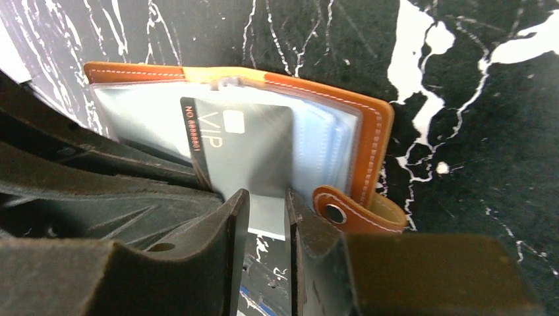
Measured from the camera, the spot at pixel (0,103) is 4.6 inches away.
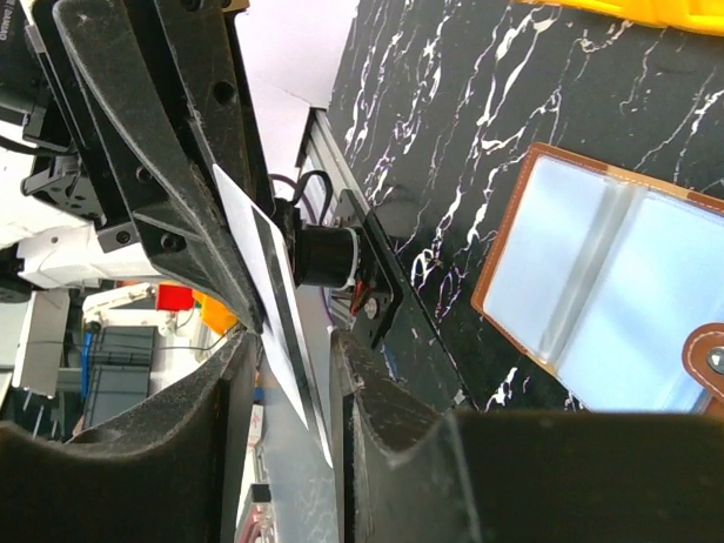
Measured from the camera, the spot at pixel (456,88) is 15.5 inches away.
